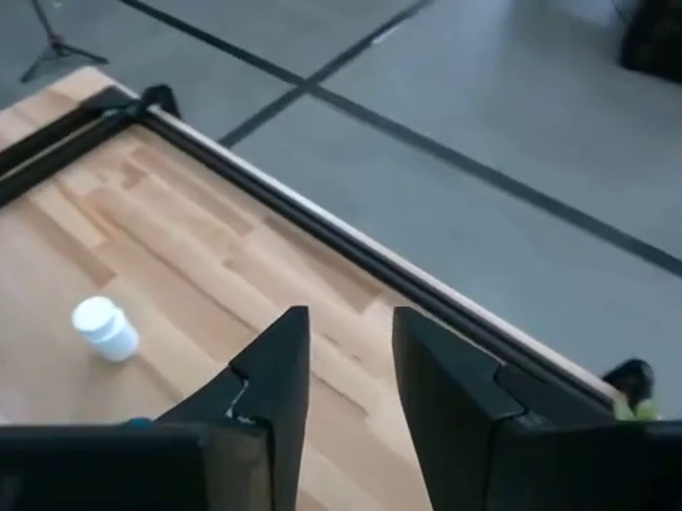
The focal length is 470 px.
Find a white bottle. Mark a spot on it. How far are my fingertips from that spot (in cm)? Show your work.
Where the fingertips would meet: at (362, 334), depth ≈ 10.9 cm
White bottle: at (103, 325), depth ≈ 42.2 cm
Ahead = object depth − fingertip depth = 42.2 − 10.9 = 31.3 cm
Right of the fingertips ≈ -20.7 cm
Down from the fingertips ≈ 4.6 cm
Distance = √(ahead² + right² + down²) = √(31.3² + (-20.7)² + 4.6²) = 37.8 cm
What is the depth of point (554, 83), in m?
2.219
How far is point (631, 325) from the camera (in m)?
1.466
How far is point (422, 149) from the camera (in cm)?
194.4
